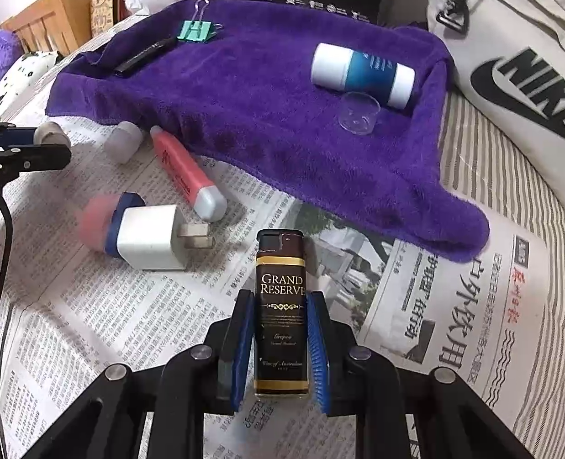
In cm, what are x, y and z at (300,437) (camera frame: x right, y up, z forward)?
(0.8, -8.9, 9.6)

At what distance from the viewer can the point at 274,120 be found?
183 mm

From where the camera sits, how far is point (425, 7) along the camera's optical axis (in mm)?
282

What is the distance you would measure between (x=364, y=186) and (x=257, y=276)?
0.207ft

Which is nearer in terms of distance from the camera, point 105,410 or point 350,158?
point 105,410

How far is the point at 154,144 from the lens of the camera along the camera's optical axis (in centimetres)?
16.8

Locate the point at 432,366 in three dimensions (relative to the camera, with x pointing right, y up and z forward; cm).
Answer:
(7.3, -6.7, 11.1)

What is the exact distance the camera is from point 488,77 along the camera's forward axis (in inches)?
6.96

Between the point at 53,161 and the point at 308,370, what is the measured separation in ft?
0.681

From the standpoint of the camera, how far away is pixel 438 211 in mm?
115

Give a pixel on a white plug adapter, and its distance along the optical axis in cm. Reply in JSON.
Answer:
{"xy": [154, 244], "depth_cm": 11.5}

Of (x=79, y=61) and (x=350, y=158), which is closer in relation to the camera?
(x=350, y=158)

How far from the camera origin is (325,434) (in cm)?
9.7

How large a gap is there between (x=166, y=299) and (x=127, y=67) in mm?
238

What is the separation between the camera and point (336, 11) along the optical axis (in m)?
0.293

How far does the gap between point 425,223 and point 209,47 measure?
0.875 feet

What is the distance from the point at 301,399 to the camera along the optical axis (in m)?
0.106
